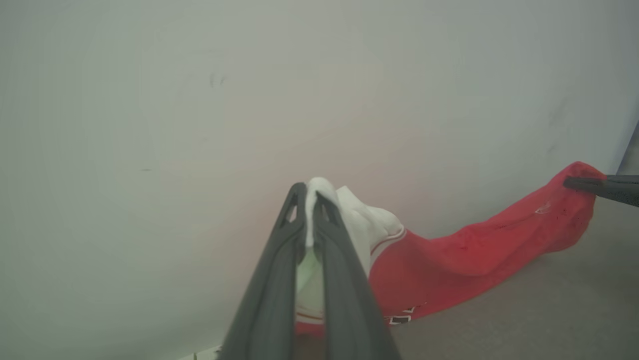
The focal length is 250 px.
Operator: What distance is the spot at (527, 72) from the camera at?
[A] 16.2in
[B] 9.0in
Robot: [A] 16.2in
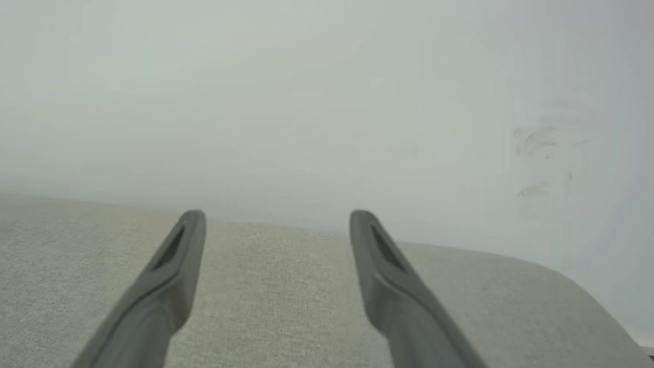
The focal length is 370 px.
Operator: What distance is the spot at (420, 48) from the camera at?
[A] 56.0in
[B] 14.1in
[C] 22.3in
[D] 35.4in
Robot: [C] 22.3in
